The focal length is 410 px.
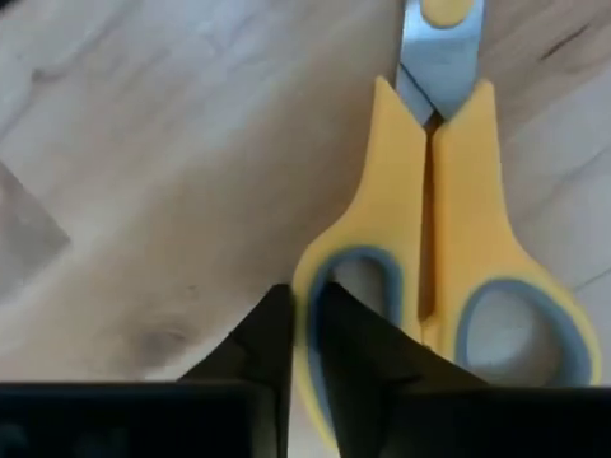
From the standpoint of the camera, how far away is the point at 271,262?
0.103 m

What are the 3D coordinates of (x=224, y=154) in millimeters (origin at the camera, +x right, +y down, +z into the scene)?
(-19, -17, 96)

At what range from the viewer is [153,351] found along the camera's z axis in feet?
0.370

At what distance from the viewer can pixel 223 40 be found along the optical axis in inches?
3.49

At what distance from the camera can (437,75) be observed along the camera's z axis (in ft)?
0.288

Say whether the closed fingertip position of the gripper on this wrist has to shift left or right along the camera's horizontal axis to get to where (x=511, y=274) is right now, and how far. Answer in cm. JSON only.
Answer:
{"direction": "right", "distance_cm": 4.6}

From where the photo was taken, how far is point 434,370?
6.4cm

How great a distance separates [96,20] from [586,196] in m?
0.115

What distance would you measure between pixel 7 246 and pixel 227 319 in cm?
6.4

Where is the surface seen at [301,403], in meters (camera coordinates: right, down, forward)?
(-0.001, 0.049, 0.115)

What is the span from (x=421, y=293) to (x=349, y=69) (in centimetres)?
5.4

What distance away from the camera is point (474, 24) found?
8.5cm

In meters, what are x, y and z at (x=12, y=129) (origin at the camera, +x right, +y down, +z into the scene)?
(-0.073, -0.025, 0.096)

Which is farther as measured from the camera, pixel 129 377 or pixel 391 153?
pixel 129 377

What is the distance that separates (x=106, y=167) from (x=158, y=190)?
0.56 inches

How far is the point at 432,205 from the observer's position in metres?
0.097

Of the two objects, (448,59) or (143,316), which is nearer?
(448,59)

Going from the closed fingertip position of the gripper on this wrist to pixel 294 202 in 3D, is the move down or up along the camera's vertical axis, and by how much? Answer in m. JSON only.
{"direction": "up", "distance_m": 0.026}

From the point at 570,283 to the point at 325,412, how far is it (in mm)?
67

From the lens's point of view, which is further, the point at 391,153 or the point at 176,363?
the point at 176,363

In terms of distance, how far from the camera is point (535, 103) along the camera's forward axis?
0.090m

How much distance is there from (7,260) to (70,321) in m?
0.024

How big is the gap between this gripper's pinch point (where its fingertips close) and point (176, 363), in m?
0.042

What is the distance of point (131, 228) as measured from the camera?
4.02 inches

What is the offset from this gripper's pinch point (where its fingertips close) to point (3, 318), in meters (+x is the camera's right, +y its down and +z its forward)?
(-0.089, 0.006, 0.002)
